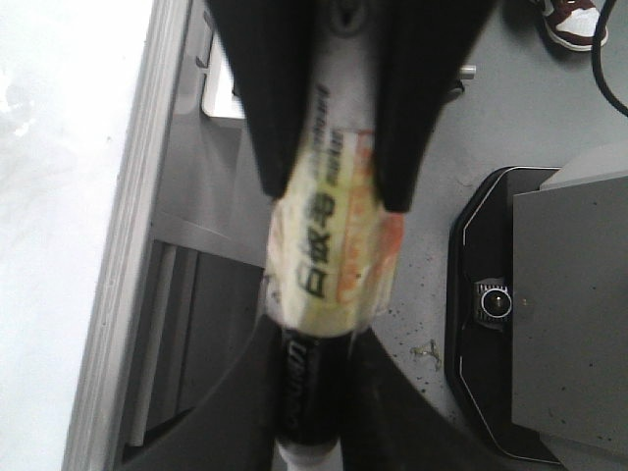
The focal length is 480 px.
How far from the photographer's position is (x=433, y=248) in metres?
1.007

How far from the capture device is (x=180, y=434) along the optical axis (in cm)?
6.7

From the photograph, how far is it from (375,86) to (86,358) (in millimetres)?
210

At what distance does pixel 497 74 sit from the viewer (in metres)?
1.065

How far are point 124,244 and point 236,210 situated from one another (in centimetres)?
25.4

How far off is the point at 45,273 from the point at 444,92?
210mm

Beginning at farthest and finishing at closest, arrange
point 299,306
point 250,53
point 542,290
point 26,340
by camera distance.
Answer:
point 542,290 → point 26,340 → point 299,306 → point 250,53

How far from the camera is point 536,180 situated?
904mm

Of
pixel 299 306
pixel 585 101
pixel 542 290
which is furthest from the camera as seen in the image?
pixel 585 101

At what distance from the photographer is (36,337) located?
0.708 feet

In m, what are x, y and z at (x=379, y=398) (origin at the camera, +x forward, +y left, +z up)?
(0.079, -0.010, -0.030)

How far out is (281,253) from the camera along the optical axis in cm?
9.5

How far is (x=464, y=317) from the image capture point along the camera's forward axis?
0.868m

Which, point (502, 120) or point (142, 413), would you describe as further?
point (502, 120)

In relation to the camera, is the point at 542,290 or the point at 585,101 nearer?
the point at 542,290

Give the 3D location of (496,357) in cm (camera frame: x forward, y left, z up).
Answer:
(82.6, -30.7, -24.0)

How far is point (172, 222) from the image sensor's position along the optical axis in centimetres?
34.9

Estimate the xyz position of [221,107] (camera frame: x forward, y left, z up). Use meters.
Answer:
(0.404, 0.078, 0.090)

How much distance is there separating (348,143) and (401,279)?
0.953m

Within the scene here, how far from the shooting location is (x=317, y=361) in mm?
96

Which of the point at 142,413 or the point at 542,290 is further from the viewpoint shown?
the point at 542,290

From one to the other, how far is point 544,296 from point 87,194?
0.650 m
